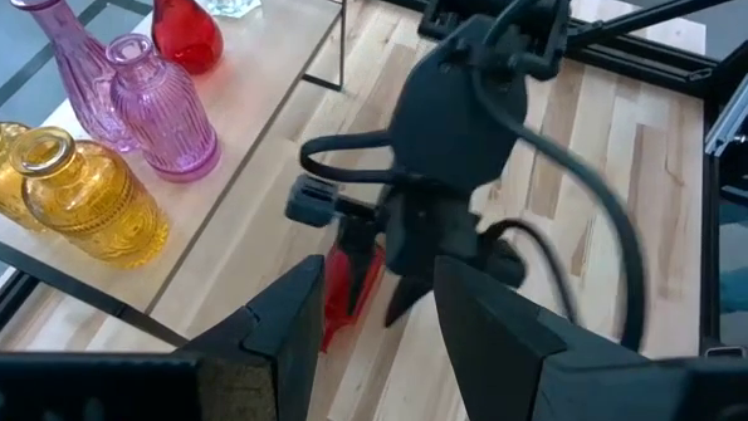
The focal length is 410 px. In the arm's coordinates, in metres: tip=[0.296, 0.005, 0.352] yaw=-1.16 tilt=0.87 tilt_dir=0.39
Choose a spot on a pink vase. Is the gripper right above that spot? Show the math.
Pink vase: at (154, 94)
Spot straight below the gripper: (348, 394)
Gap right in the image: about -0.152 m
Gap up in the image: about 0.181 m
Image right, in the arm's axes = (cos(yaw), sin(yaw)) = (cos(-1.16), sin(-1.16)) = (0.399, -0.917)
Image up, in the arm's axes = (-sin(yaw), cos(yaw)) = (0.917, 0.399)
Move = gap right * image right + gap up * image up = -0.152 * (0.399, -0.917) + 0.181 * (0.917, 0.399) = (0.105, 0.212) m
Goal = tip + move = (0.296, 0.005) + (0.105, 0.212) = (0.401, 0.217) m
Distance to move = sqrt(0.105^2 + 0.212^2) = 0.237 m
Lined up (within 0.02 m)? 0.237 >= 0.02, so no
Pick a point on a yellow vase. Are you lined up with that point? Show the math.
Yellow vase: at (87, 197)
Spot straight below the gripper: (348, 394)
Gap right in the image: about -0.170 m
Gap up in the image: about 0.089 m
Image right, in the arm's axes = (cos(yaw), sin(yaw)) = (cos(-1.16), sin(-1.16)) = (0.399, -0.917)
Image up, in the arm's axes = (-sin(yaw), cos(yaw)) = (0.917, 0.399)
Move = gap right * image right + gap up * image up = -0.170 * (0.399, -0.917) + 0.089 * (0.917, 0.399) = (0.014, 0.191) m
Goal = tip + move = (0.296, 0.005) + (0.014, 0.191) = (0.310, 0.196) m
Distance to move = sqrt(0.014^2 + 0.191^2) = 0.192 m
Lined up (within 0.02 m)? 0.192 >= 0.02, so no
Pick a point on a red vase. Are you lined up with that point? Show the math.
Red vase: at (187, 37)
Spot straight below the gripper: (348, 394)
Gap right in the image: about -0.163 m
Gap up in the image: about 0.298 m
Image right, in the arm's axes = (cos(yaw), sin(yaw)) = (cos(-1.16), sin(-1.16)) = (0.399, -0.917)
Image up, in the arm's axes = (-sin(yaw), cos(yaw)) = (0.917, 0.399)
Move = gap right * image right + gap up * image up = -0.163 * (0.399, -0.917) + 0.298 * (0.917, 0.399) = (0.208, 0.268) m
Goal = tip + move = (0.296, 0.005) + (0.208, 0.268) = (0.504, 0.273) m
Distance to move = sqrt(0.208^2 + 0.268^2) = 0.339 m
Lined up (within 0.02 m)? 0.339 >= 0.02, so no
